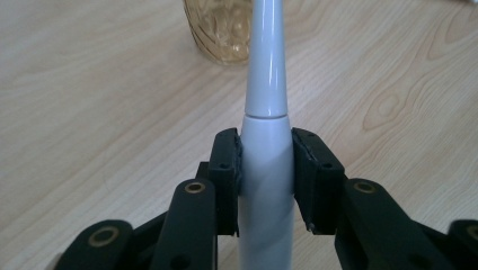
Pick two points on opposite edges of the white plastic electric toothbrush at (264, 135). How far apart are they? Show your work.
Actual size ~ 1.9 cm
Edges: (240, 135), (290, 135)
Apparent size = 290 - 240 = 50 px
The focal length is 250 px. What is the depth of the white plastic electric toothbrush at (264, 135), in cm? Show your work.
Depth = focal length * actual size / apparent size = 250 * 1.9 / 50 = 9.5 cm
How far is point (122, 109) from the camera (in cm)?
20.1
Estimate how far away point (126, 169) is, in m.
0.187
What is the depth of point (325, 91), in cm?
20.9
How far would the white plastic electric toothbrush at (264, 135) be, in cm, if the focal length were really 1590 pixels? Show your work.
Depth = focal length * actual size / apparent size = 1590 * 1.9 / 50 = 60.4 cm
